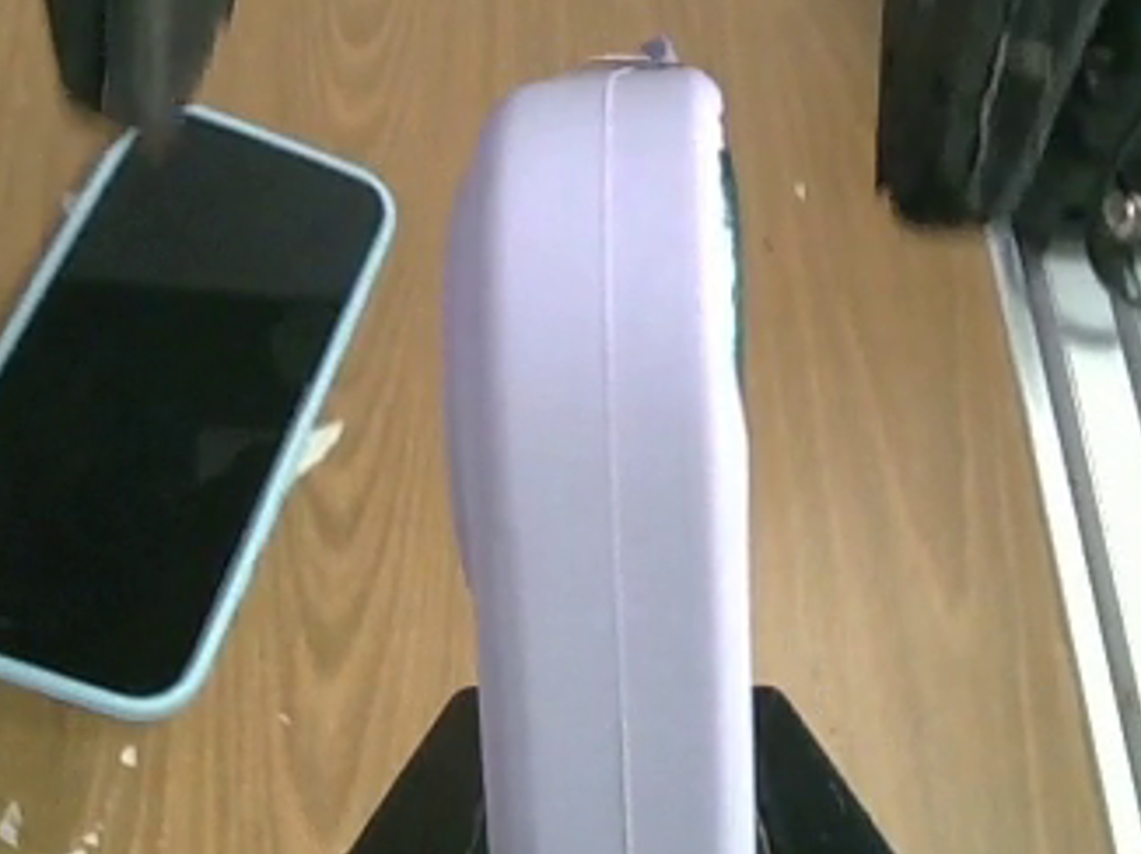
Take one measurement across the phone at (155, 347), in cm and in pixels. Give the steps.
Actual span: about 14.9 cm
Opposite edges: (17, 679), (248, 127)
Span in pixels = sqrt((248 - 17)^2 + (679 - 127)^2) = 598 px
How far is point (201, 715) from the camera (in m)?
0.31
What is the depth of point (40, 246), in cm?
35.2
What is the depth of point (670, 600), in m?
0.06
